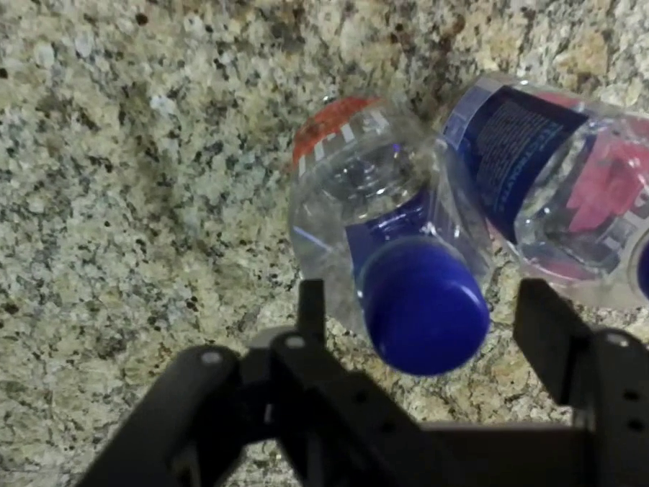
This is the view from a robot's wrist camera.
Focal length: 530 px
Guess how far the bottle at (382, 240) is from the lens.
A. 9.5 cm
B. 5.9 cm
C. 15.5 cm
C.
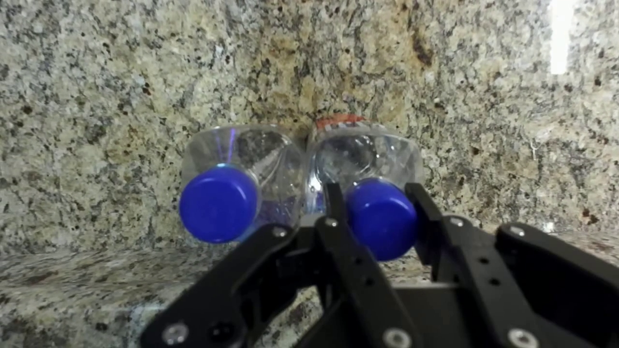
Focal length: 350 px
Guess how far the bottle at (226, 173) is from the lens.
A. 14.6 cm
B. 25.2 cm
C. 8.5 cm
A.
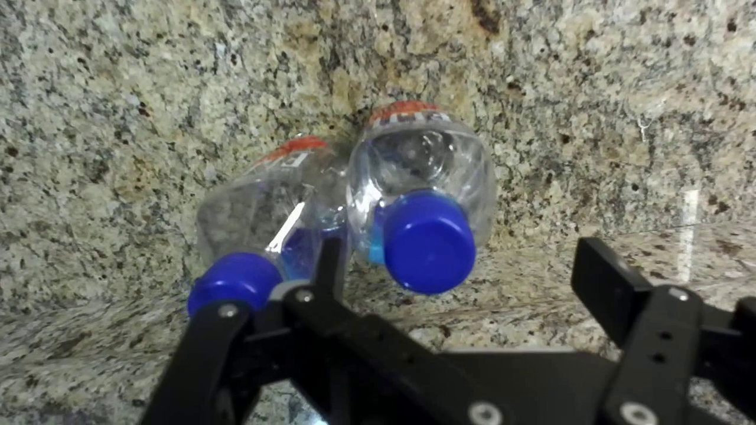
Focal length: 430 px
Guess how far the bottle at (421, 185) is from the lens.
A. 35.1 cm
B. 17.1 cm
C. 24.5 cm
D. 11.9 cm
B.
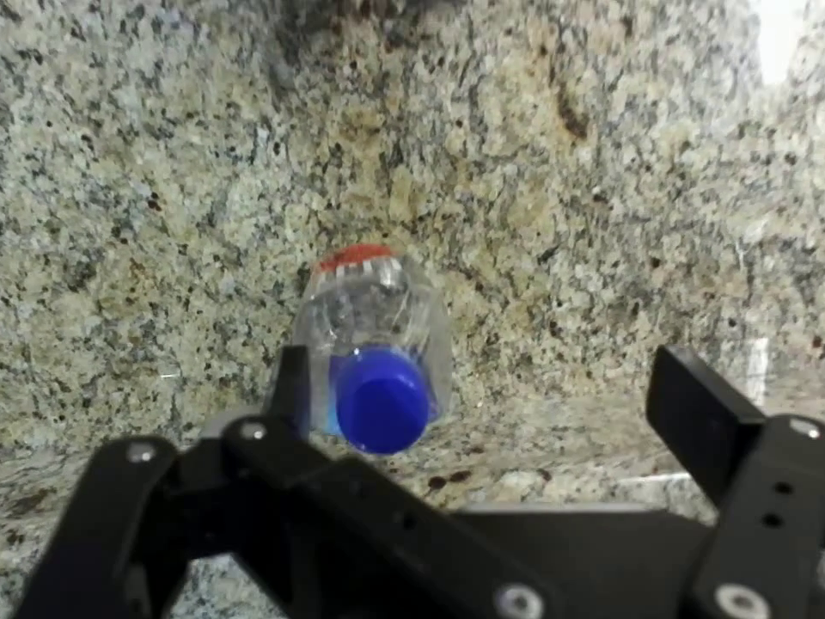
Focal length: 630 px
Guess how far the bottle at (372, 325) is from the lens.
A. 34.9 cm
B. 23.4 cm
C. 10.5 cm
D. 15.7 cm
B.
